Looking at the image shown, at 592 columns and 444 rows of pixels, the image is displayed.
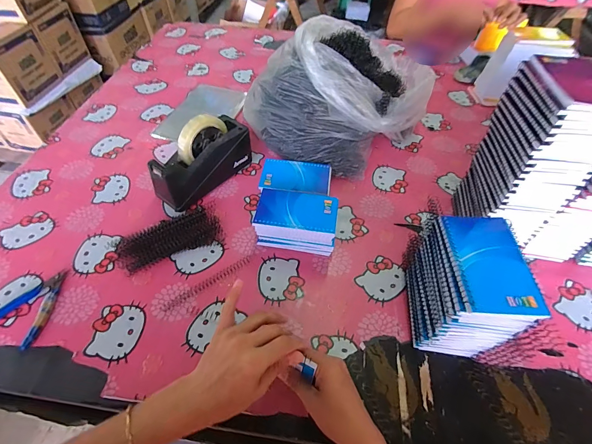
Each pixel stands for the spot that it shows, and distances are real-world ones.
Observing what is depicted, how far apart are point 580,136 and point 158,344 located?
620mm

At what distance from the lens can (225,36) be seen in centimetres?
115.6

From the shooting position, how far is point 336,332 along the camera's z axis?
1.528 feet

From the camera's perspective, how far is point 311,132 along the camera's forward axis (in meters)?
0.625

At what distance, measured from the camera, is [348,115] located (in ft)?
1.999

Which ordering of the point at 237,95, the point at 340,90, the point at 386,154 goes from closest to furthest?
1. the point at 340,90
2. the point at 386,154
3. the point at 237,95

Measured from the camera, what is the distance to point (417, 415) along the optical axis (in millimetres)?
403

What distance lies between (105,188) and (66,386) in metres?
0.383

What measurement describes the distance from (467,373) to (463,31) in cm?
110.3

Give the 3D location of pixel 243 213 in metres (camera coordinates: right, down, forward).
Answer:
(-0.105, -0.017, 0.609)

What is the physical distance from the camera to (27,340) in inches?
17.30

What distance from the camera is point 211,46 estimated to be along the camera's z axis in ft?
3.633

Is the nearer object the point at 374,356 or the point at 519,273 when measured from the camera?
the point at 519,273

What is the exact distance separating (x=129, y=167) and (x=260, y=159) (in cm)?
29.0

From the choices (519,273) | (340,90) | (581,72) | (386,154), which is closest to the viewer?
(519,273)

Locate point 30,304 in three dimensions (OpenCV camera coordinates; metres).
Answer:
(-0.413, 0.128, 0.479)

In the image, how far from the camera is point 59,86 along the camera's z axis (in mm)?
1887

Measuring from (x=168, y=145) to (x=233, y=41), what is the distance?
2.027 ft

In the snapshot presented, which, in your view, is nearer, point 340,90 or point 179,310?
point 179,310

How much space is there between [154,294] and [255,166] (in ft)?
1.125

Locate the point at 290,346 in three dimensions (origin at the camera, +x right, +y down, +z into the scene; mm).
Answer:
(-6, 142, 350)

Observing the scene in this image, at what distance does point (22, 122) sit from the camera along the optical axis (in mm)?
1782

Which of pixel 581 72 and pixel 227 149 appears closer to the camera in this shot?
pixel 581 72
